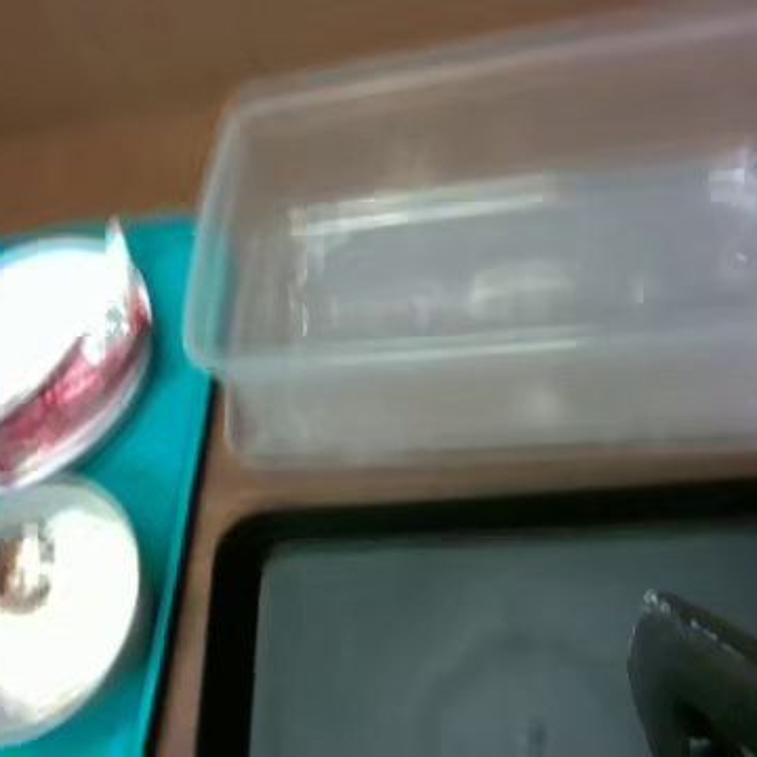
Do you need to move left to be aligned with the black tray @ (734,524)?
no
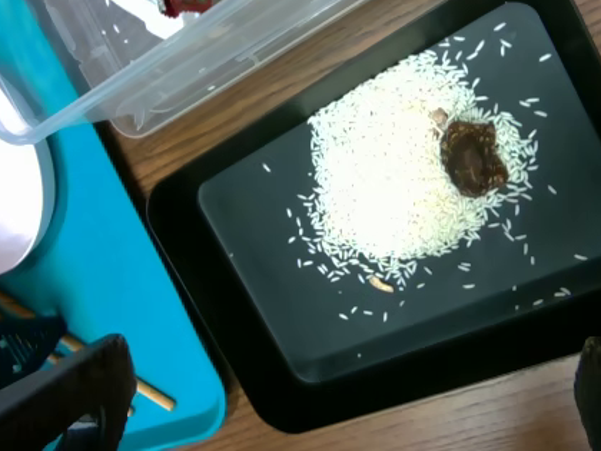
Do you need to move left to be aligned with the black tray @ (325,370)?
yes
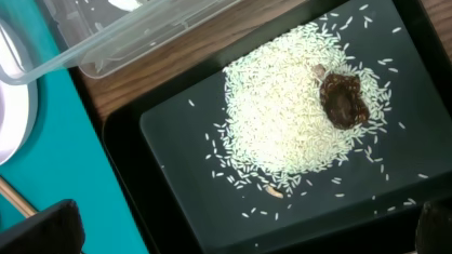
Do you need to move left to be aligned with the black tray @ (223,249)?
yes
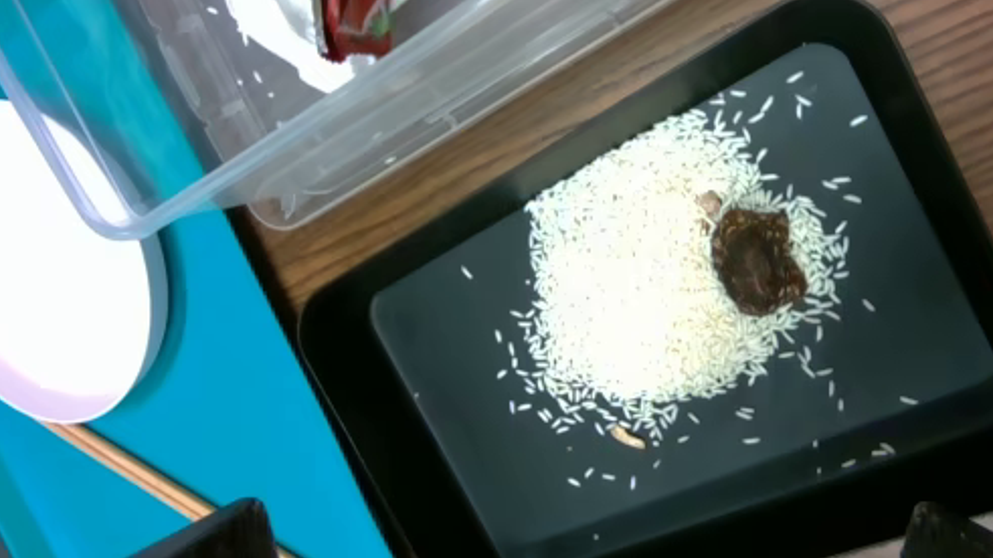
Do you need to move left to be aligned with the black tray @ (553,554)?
yes
